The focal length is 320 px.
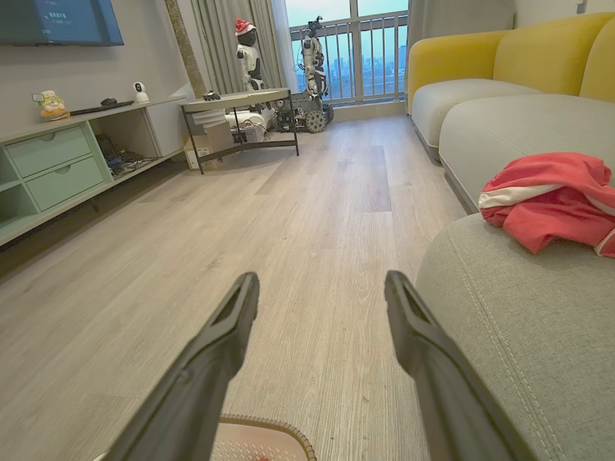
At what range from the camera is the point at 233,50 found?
11.022 ft

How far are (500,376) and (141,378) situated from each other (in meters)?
0.775

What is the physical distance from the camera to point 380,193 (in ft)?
5.059

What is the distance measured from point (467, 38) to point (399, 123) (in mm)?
849

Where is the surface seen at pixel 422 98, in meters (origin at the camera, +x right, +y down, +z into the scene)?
(0.781, -0.892, 2.150)

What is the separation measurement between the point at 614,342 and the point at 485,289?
11.9 cm

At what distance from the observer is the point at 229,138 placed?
8.258ft

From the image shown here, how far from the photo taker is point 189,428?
68mm

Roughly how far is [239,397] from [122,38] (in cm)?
265.7

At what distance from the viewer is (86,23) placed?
79.42 inches

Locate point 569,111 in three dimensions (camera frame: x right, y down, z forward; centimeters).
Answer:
(82.3, -37.3, 96.2)

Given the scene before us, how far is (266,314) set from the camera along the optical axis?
889mm

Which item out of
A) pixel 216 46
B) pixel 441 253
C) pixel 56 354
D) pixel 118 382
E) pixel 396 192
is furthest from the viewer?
pixel 216 46

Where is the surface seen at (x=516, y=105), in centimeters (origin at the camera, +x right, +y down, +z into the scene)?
(77.8, -46.7, 116.2)

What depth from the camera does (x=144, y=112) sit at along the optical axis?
6.698 feet

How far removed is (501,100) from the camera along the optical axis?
1.276m

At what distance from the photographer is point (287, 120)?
3383 millimetres

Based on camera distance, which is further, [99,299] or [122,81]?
[122,81]

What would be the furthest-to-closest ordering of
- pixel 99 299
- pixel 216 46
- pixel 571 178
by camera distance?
pixel 216 46, pixel 99 299, pixel 571 178

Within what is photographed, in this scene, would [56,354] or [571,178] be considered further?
[56,354]

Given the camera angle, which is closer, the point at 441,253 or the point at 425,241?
the point at 441,253

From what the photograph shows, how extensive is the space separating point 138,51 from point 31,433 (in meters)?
2.705

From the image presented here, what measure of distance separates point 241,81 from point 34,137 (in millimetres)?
2403
